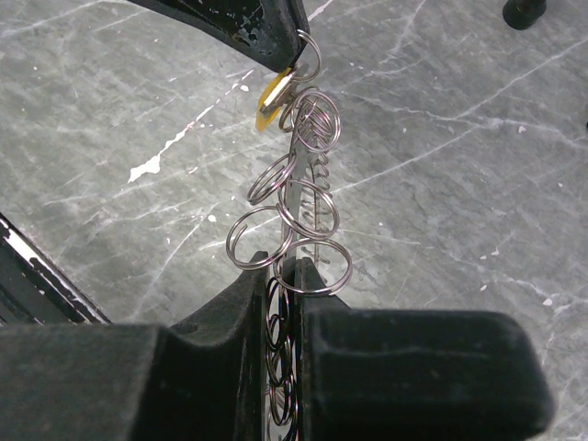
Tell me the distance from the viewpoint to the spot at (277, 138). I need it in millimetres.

About 378 millimetres

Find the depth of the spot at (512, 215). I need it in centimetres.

About 39.6 centimetres

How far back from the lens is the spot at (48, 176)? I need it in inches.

About 13.6 inches

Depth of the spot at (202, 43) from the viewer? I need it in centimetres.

About 38.2 centimetres

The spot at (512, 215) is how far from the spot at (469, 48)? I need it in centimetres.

About 20.1 centimetres

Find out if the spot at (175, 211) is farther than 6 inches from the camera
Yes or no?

Yes

